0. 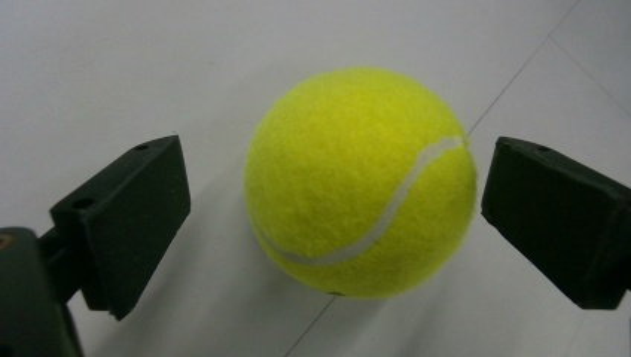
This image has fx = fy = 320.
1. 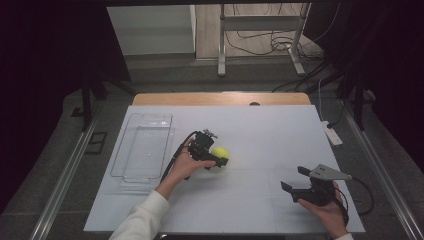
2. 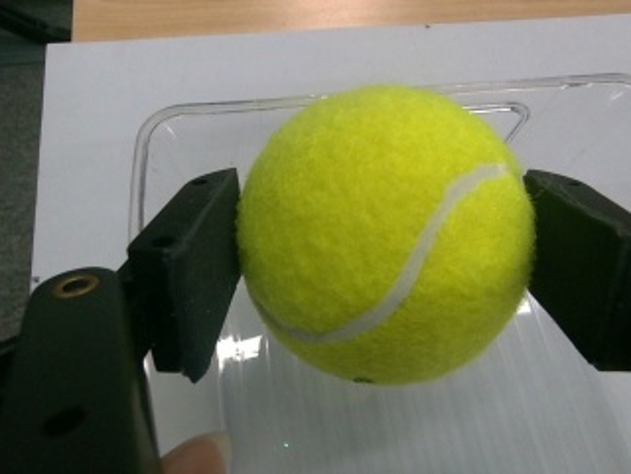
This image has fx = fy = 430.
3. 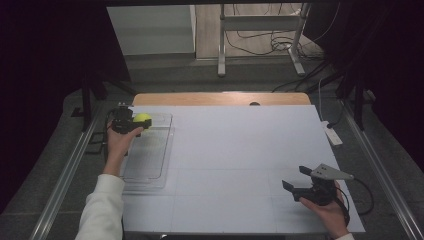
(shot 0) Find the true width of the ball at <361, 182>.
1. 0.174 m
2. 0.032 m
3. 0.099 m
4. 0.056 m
4.
